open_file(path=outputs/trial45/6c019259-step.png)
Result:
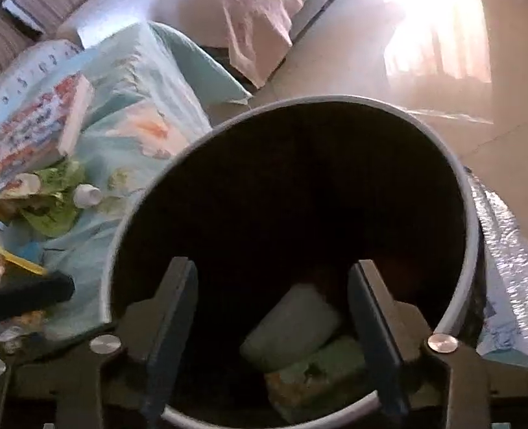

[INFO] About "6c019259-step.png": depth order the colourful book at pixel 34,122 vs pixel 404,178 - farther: the colourful book at pixel 34,122
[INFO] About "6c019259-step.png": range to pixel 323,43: 1.222m
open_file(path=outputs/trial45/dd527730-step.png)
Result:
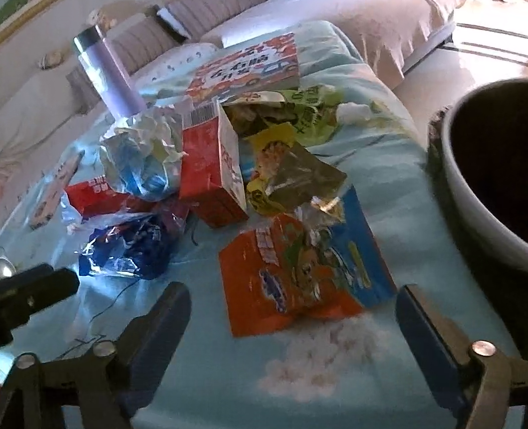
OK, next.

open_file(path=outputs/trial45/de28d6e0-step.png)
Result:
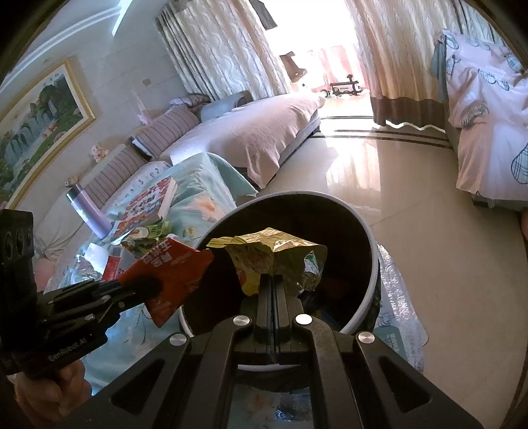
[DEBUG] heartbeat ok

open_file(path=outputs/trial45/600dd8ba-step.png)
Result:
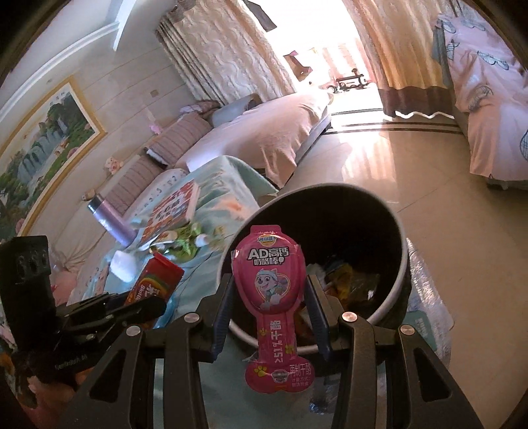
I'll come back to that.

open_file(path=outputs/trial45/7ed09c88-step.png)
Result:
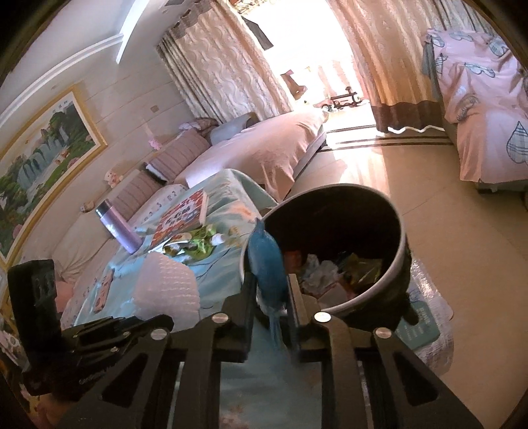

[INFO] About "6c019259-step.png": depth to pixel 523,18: 0.922m
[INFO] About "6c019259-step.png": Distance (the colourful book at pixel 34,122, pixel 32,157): 0.094m
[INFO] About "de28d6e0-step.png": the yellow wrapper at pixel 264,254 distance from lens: 0.118m
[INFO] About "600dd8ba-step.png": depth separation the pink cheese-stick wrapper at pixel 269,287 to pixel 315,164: 1.154m
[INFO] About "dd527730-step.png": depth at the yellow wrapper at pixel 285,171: 0.184m
